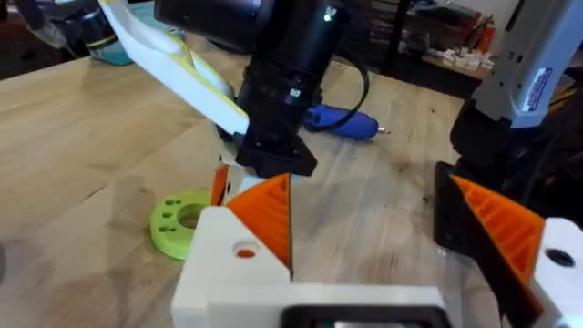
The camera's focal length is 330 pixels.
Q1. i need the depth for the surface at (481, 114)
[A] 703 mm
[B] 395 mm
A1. [B]

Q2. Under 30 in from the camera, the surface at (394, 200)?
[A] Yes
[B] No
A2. [A]

